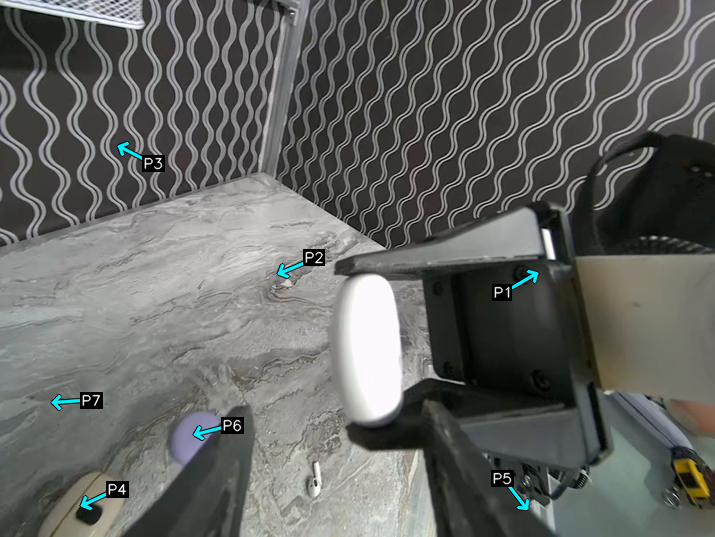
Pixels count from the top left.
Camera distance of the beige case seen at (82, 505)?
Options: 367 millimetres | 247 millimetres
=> 247 millimetres
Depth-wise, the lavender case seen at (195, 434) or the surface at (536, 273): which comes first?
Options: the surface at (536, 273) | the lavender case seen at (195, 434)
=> the surface at (536, 273)
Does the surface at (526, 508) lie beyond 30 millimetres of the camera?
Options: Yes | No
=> Yes
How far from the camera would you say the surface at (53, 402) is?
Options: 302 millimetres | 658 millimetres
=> 302 millimetres
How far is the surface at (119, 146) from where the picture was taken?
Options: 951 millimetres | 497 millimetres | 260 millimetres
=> 497 millimetres
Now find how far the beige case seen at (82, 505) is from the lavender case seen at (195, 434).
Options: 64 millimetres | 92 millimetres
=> 92 millimetres
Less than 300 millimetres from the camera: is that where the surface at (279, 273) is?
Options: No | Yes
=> No
